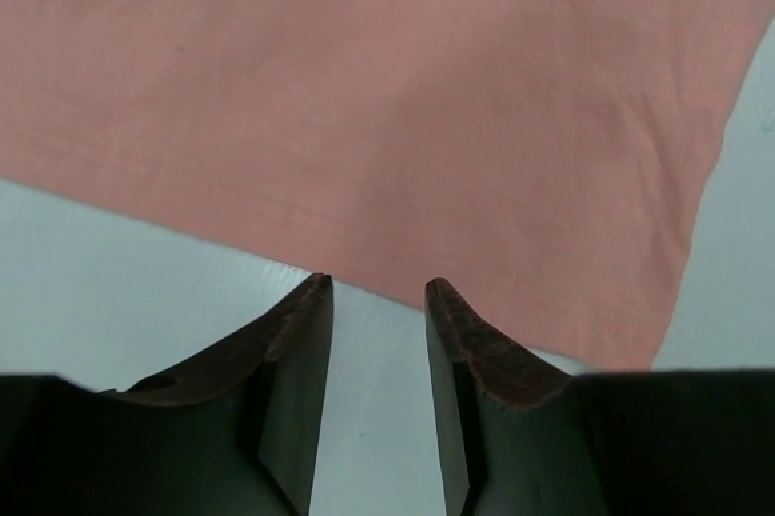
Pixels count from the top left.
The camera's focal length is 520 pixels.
Input: Forward distance along the gripper's axis, fingertips to the pink shirt at pixel <368, 75> (cm)? Answer in JSON.
Output: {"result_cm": 9.7}
Input: How far left or right should I steer the arm to line up with the pink shirt at pixel <368, 75> (cm)? Answer in JSON. Use signs: + is right.
Output: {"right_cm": -0.6}
